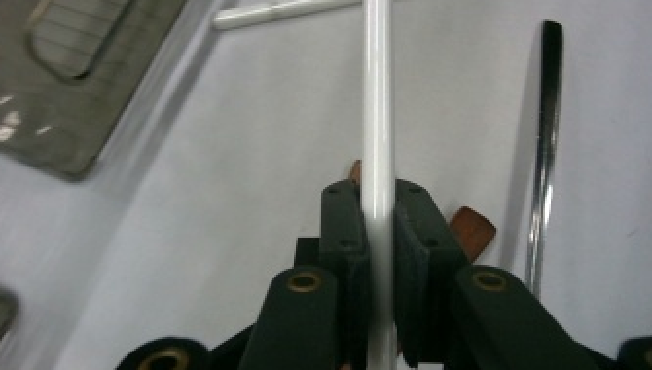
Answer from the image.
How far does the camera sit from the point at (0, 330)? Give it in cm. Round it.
17 centimetres

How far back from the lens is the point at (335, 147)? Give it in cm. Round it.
18 centimetres

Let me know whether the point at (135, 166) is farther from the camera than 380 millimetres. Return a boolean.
False

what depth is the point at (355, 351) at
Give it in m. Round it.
0.08 metres

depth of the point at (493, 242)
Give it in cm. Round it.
16 centimetres

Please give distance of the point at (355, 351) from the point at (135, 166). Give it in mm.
151 millimetres

